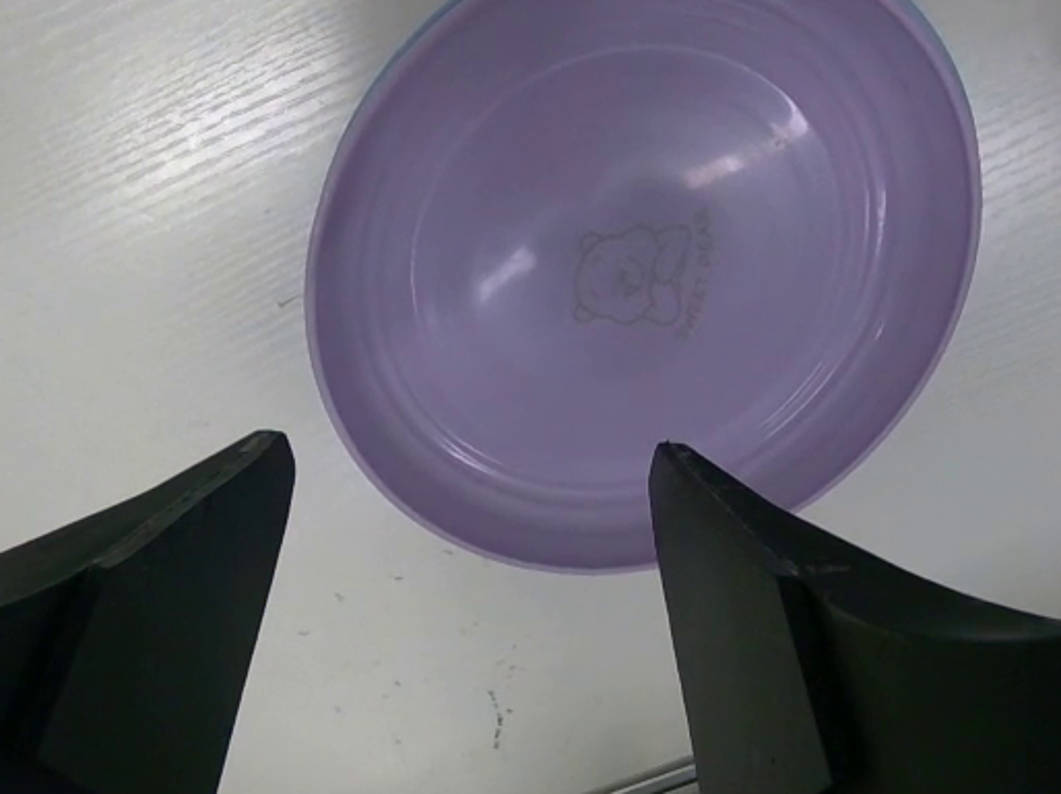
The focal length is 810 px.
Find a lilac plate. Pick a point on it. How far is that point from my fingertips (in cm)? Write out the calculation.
Where the fingertips would meet: at (464, 455), depth: about 14.9 cm
Lilac plate: at (651, 196), depth: about 23.8 cm
Forward = object depth - fingertip depth = 23.8 - 14.9 = 8.9 cm
Right of the fingertips: about 5.1 cm
Down from the fingertips: about -6.6 cm
Straight-line distance = sqrt(forward^2 + right^2 + down^2) = sqrt(8.9^2 + 5.1^2 + (-6.6)^2) = 12.2 cm
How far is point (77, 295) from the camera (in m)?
0.277
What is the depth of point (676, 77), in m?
0.221
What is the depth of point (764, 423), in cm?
27.7
